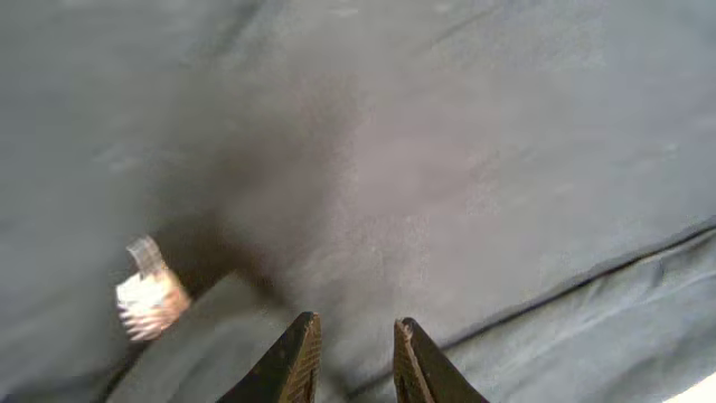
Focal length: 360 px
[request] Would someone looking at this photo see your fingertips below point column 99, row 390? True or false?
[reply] false
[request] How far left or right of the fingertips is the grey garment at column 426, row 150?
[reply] right by 3.4cm
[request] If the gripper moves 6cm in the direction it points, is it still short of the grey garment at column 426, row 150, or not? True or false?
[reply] true
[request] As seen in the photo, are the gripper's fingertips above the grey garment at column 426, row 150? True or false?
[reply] false
